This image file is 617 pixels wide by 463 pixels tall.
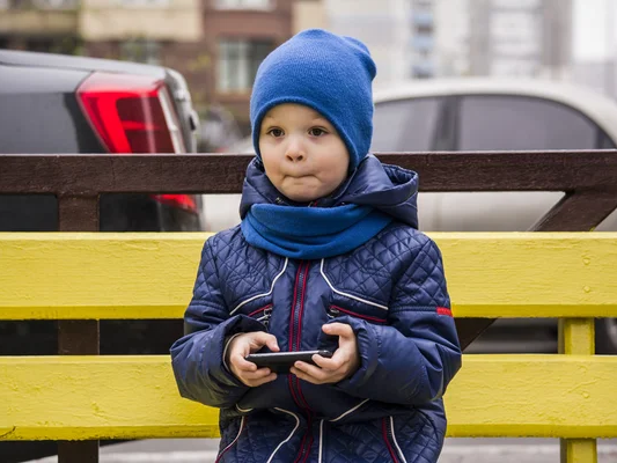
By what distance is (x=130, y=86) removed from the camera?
10.1 ft

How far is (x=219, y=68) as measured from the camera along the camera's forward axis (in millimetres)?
32654

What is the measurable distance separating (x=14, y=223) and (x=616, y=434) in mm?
1846

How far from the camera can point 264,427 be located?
2.07 metres

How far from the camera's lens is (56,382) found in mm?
2529

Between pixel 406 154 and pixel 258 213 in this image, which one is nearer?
pixel 258 213

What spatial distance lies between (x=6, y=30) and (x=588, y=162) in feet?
101

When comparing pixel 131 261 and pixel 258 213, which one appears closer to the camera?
pixel 258 213

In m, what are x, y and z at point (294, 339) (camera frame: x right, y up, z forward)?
(-0.03, -0.23, 1.99)

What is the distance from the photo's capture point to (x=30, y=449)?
2804 millimetres

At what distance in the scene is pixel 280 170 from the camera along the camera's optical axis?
2041 millimetres

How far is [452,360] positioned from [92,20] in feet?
97.5

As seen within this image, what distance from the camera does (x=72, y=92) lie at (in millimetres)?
2933

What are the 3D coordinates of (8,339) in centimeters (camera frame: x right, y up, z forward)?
(-91, -33, 280)

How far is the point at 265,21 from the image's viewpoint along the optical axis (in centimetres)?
3253

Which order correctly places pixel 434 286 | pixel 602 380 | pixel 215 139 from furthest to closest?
pixel 215 139, pixel 602 380, pixel 434 286

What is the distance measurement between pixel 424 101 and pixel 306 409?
3939mm

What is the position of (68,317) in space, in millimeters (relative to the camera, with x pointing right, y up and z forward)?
(-656, -236, 2533)

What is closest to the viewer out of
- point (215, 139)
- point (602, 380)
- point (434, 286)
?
point (434, 286)

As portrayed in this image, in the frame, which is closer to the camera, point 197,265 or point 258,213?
point 258,213

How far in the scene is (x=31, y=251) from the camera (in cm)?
253

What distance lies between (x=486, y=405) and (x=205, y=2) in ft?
102

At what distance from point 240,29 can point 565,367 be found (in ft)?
101
